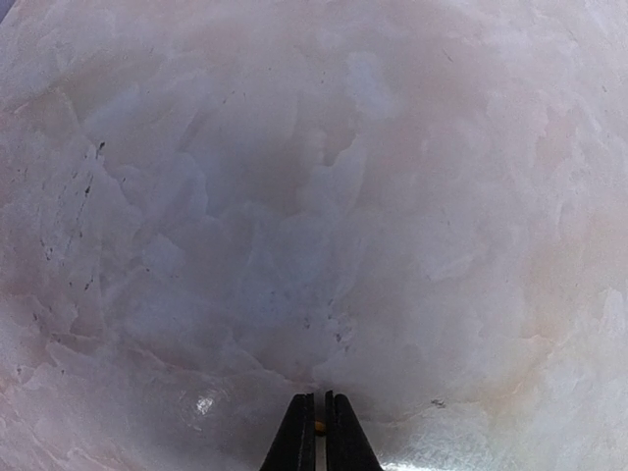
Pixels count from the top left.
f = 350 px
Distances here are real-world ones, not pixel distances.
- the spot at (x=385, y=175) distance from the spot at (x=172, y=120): 2.7 inches
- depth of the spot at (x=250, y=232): 3.9 inches
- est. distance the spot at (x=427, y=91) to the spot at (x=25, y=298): 6.4 inches
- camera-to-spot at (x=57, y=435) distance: 3.7 inches
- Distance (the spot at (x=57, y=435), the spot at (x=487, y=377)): 6.3 inches
